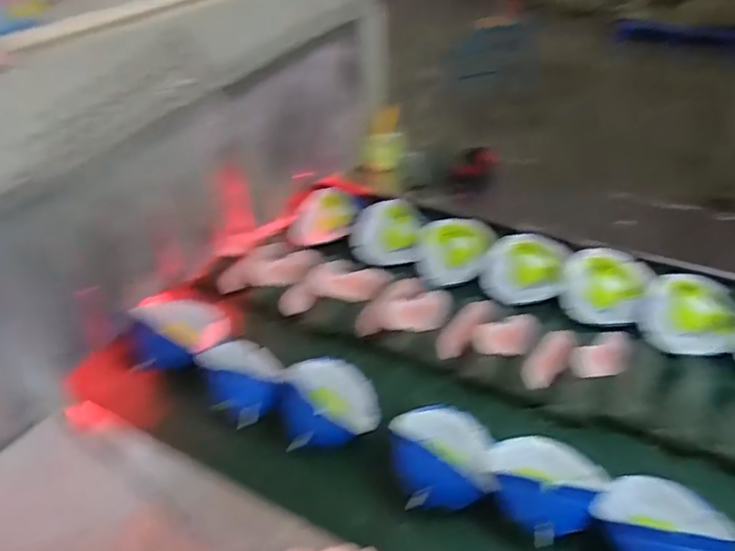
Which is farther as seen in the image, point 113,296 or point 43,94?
point 113,296

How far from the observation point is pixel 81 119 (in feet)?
2.48

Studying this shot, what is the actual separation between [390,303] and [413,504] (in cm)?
33.3

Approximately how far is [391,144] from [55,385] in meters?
0.94

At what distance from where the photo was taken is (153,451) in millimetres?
786

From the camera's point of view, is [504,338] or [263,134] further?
[263,134]

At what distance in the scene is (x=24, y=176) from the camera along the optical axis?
689 mm

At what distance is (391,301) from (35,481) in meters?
0.56

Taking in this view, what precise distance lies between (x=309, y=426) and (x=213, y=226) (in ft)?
1.36

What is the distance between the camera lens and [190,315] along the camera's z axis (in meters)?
1.00

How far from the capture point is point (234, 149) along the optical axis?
98.6cm

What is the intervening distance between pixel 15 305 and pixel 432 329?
1.902 feet

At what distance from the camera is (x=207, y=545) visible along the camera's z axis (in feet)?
2.19

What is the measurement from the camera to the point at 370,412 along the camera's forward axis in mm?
831

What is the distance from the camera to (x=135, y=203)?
860mm

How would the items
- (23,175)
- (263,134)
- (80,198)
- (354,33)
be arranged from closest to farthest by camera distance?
1. (23,175)
2. (80,198)
3. (263,134)
4. (354,33)

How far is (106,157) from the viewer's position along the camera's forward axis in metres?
0.81

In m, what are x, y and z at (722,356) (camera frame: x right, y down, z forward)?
(0.549, 0.126, 0.890)

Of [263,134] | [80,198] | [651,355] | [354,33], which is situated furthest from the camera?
[354,33]

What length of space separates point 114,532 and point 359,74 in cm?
110.7

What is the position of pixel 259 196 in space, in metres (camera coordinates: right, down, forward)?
(-0.208, -0.151, 1.100)

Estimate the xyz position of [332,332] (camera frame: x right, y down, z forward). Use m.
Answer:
(-0.060, 0.098, 0.975)
